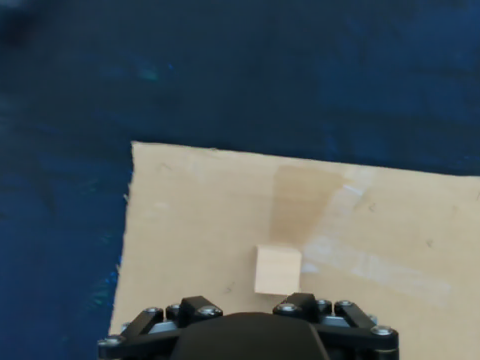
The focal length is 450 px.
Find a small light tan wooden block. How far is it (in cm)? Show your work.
Position in the image: (279, 258)
Edges: (256, 268), (300, 271)
Apparent size = √((300 − 256)² + (271 − 268)²) = 44 px
Physical size ≈ 3.1 cm
Depth = focal length × physical size / apparent size = 450 × 3.1 / 44 = 31.7 cm
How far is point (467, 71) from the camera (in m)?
0.355
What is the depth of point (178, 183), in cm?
34.2
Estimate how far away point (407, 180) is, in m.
0.349
